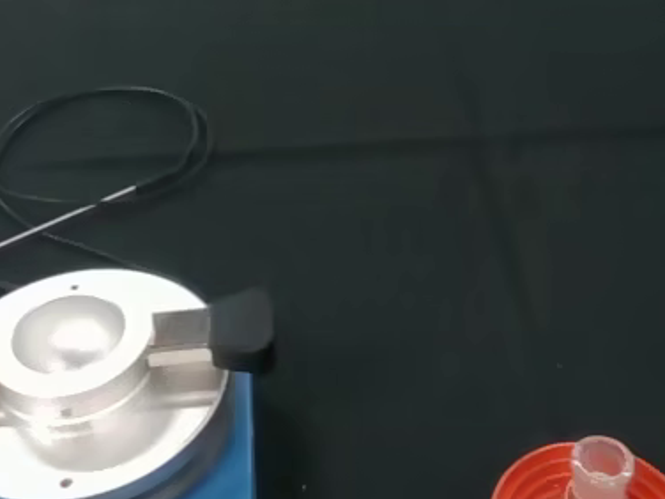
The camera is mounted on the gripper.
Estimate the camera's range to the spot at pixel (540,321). About 0.662m.
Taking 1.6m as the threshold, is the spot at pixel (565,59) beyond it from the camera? no
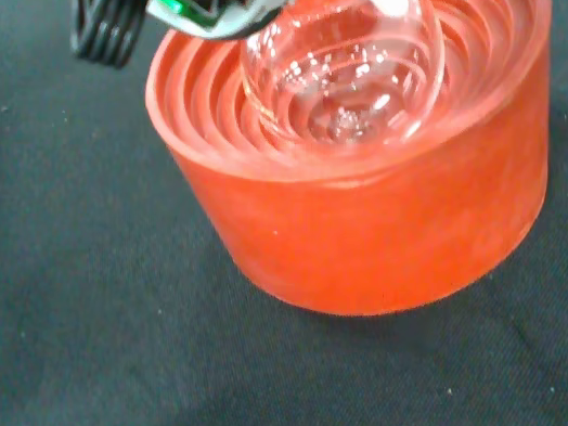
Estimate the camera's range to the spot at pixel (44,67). About 0.284m.
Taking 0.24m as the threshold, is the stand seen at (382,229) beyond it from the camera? no
